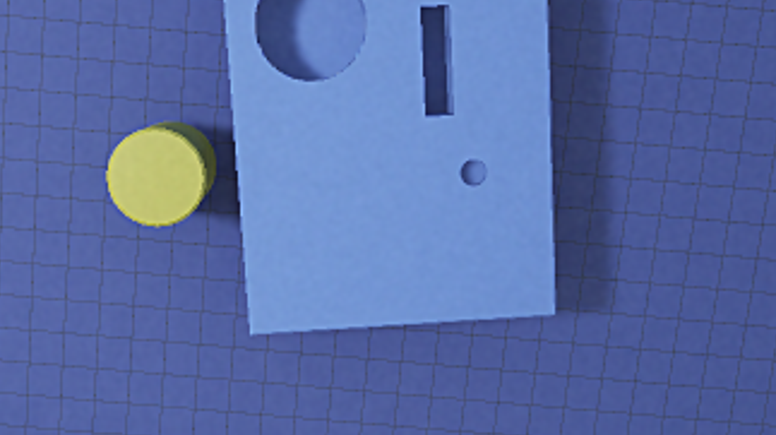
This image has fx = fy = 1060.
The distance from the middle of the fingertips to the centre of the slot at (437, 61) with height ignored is 6.4 centimeters.
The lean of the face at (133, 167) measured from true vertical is 90 deg.
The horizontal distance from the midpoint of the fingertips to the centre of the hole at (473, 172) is 4.4 centimeters.
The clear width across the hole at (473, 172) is 0.7 centimeters.
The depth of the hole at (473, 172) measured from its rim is 0.3 centimeters.
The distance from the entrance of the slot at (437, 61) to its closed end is 1.1 centimeters.
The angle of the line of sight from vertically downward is 9 deg.
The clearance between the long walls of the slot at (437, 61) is 0.7 centimeters.
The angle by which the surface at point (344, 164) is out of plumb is 90 deg.
